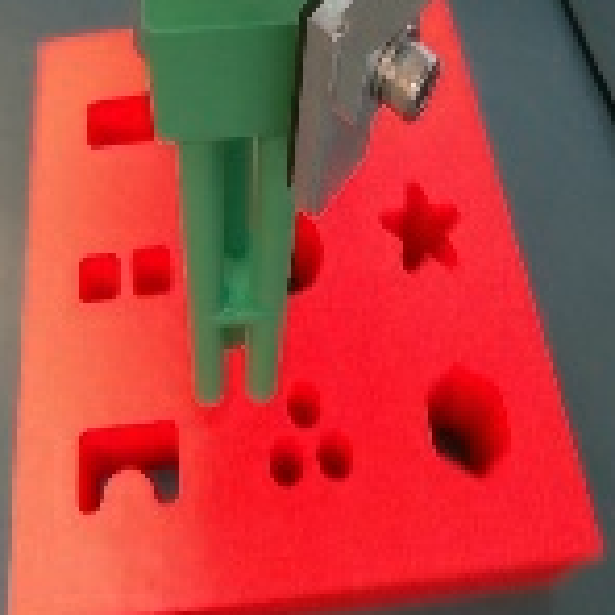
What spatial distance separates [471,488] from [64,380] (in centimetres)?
17.1

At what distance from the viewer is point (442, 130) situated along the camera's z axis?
337mm

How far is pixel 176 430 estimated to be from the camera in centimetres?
27.5

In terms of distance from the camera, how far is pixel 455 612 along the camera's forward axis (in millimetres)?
306

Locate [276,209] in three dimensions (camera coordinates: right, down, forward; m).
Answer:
(-0.009, -0.020, 0.178)

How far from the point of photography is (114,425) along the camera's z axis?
26.9 centimetres

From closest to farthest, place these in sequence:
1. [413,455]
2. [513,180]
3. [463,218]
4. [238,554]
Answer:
[238,554], [413,455], [463,218], [513,180]

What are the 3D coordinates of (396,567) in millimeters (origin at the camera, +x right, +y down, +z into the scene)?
(33, 74, 262)

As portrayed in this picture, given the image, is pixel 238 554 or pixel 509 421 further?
pixel 509 421

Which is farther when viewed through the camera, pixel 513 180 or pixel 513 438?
pixel 513 180

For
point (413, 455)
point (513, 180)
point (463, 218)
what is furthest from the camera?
point (513, 180)

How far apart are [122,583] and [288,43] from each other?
18.0 centimetres

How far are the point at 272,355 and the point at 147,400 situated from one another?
0.078 metres

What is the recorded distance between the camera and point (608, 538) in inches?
12.81

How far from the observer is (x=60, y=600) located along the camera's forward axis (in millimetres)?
243

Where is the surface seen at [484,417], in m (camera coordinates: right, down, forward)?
(0.077, 0.036, 0.306)

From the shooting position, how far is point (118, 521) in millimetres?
256

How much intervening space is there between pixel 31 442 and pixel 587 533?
0.731 feet

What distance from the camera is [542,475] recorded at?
0.919 feet

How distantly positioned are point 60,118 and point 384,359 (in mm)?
186

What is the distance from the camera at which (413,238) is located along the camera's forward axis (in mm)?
342

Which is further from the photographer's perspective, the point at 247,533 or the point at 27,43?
the point at 27,43

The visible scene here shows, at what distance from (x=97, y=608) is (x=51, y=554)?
0.024 m
